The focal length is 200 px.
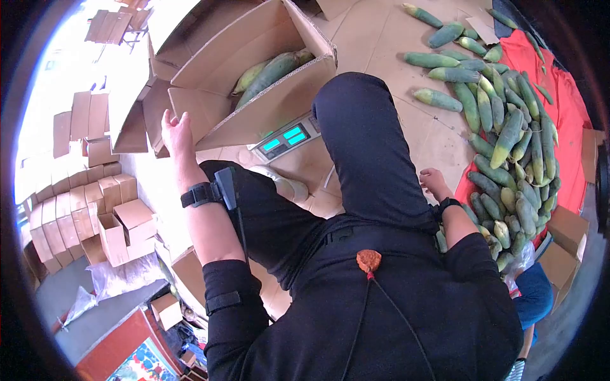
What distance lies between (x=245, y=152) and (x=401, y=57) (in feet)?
2.42

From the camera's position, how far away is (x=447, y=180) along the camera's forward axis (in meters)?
0.63

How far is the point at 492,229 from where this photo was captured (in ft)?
1.73

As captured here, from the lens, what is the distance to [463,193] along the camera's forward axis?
0.62m

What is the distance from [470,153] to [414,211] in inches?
21.93

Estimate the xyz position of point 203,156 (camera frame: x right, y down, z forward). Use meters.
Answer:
(-0.468, -0.145, 0.723)

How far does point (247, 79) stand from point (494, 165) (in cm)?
86.5

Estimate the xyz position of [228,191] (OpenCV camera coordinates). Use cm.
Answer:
(-14.2, 0.1, 30.2)

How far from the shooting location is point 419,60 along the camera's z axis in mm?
510

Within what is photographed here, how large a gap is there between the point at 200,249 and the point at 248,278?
0.09 meters

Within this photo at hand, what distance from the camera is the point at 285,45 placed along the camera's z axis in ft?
1.51

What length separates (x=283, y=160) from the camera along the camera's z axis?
2.374ft

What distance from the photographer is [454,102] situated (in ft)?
1.69

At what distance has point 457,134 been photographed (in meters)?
0.59

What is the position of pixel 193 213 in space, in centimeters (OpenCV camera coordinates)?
(-19.4, 3.6, 27.0)

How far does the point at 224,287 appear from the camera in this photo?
23.0 cm
